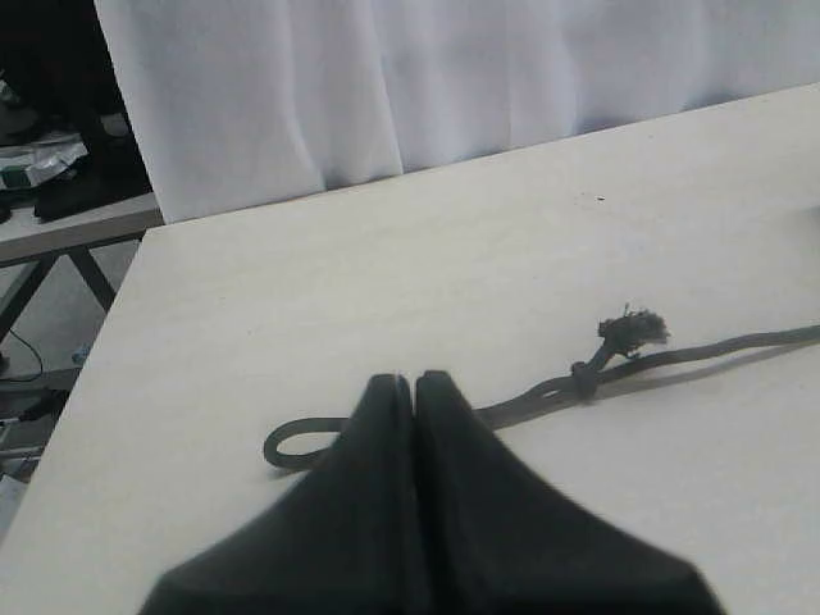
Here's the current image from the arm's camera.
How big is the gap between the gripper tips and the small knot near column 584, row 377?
About 276 mm from the small knot near column 584, row 377.
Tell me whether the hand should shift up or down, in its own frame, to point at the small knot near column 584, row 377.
Move down.
